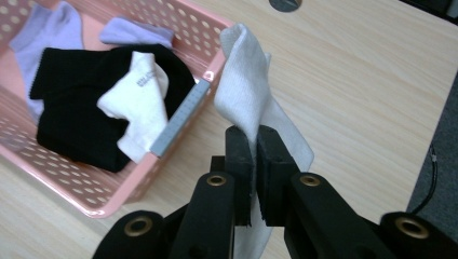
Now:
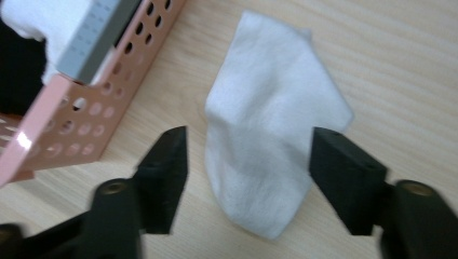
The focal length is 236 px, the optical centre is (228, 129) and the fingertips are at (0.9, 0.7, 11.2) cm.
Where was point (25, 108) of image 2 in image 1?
[103, 163]
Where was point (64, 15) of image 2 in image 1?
[143, 109]
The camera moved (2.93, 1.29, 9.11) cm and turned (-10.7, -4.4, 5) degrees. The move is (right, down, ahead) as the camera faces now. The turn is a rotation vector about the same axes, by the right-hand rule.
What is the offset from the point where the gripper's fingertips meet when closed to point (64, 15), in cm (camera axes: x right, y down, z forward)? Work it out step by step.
In image 1: (143, 109)
Lens distortion: small
Corrected for the turn = (143, 109) rotated by (10.7, 4.4, -5) degrees = (157, 71)
Disparity in x = 157 - 64 = 93 px
Pixels from centre = 157 - 228 = -71 px
Depth = (focal length * move right - pixels from centre * move ahead) / disparity = (236 * 2.93 - (-71) * 9.11) / 93 = (691.48 - (-646.81)) / 93 = 1338.29 / 93 = 14.4 cm
Right of the camera = (x - centre x) * depth / focal length = (64 - 228) * 14.4 / 236 = -10.0 cm
Down from the camera = (y - centre y) * depth / focal length = (15 - 129) * 14.4 / 236 = -7.0 cm
From the fingertips = (right, down, depth) - fingertips = (-10.0, -7.0, 14.4) - (0.9, 0.7, 11.2) = (-10.9, -7.7, 3.2) cm
Would closing now pinch that exact spot? no
